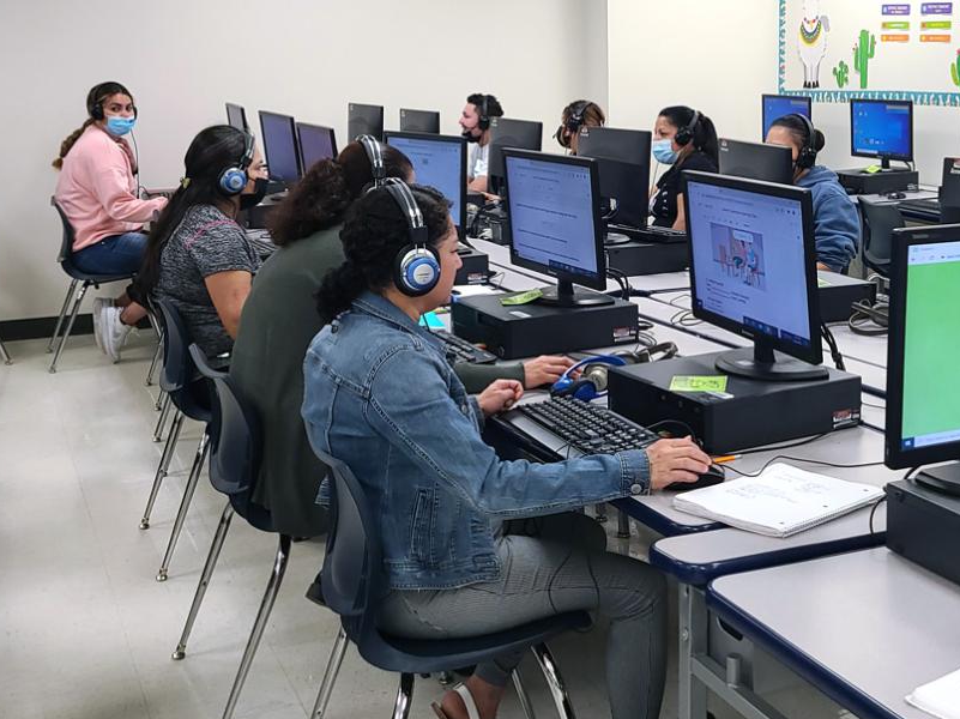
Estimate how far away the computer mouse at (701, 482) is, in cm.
193.8
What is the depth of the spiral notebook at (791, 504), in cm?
181.6
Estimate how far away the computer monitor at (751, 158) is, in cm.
368.8
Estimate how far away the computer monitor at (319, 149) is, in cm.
515.6
